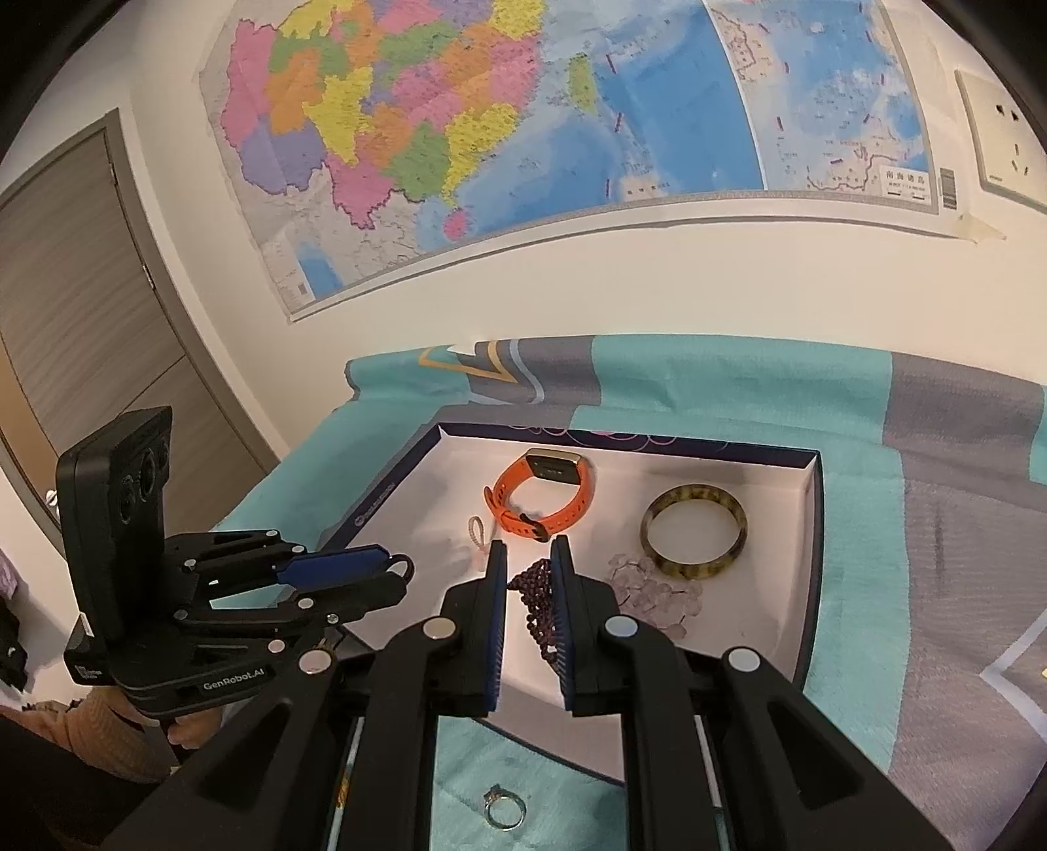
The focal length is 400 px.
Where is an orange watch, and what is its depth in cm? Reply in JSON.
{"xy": [550, 465], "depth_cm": 27.3}
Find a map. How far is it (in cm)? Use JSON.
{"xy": [383, 134], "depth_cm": 29.6}
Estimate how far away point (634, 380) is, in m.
0.33
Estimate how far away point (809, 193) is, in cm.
17.2
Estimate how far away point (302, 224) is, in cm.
45.5
